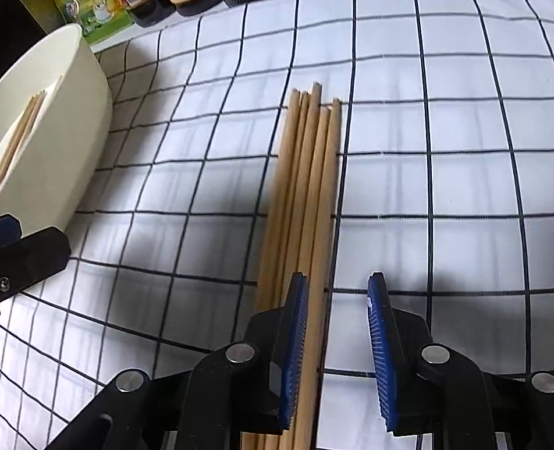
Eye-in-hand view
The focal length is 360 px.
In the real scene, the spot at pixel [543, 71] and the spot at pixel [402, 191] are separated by 0.128 metres, point to point.
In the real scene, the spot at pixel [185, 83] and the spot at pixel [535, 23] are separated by 0.280 metres, point to point.
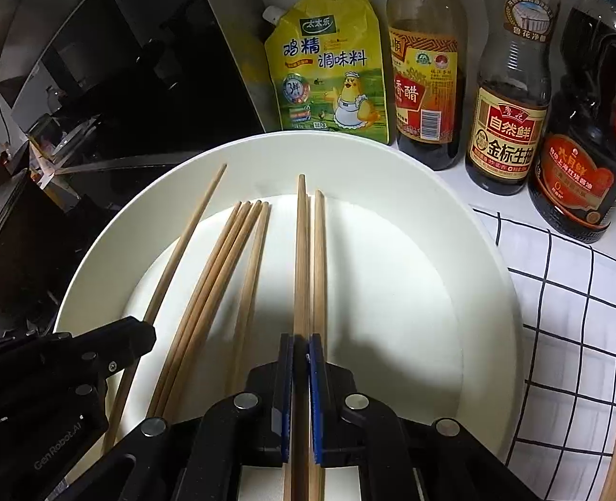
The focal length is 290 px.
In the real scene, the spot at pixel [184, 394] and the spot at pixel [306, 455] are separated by 0.106 metres, point to point.
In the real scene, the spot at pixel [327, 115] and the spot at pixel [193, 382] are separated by 0.275 metres, point to point.
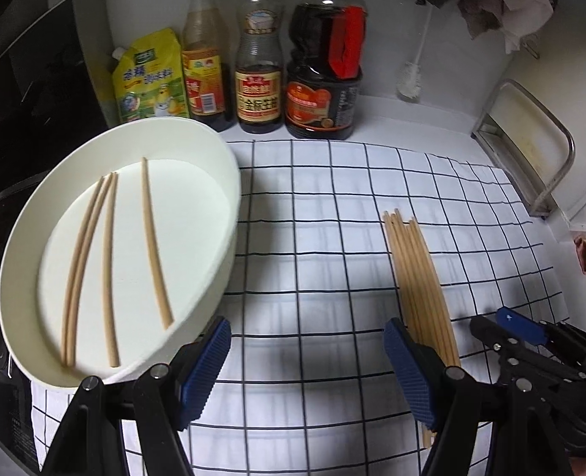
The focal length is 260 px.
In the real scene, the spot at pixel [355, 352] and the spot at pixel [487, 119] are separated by 0.508 metres, point to point.
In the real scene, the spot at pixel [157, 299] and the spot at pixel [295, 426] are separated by 0.149 metres, point to point.
